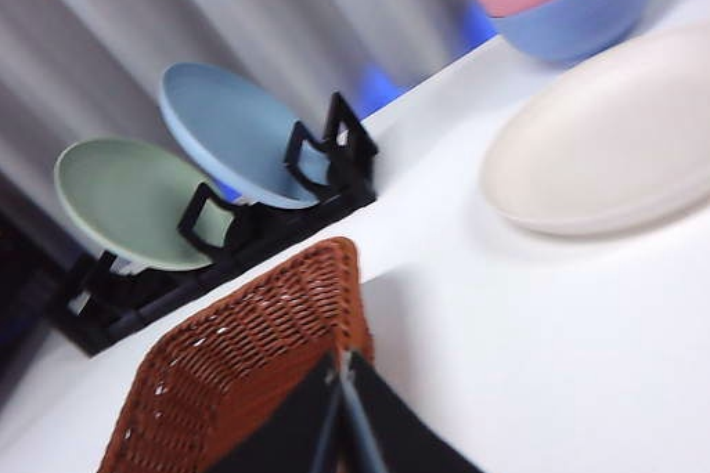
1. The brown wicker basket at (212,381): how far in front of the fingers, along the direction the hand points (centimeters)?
31.9 cm
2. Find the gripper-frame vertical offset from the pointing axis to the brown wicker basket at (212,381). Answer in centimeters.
down 20.5 cm
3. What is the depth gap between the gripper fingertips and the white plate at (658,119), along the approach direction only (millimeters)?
331 mm
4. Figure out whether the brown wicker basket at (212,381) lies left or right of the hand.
left
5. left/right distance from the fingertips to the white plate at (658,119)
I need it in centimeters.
right 21.8 cm
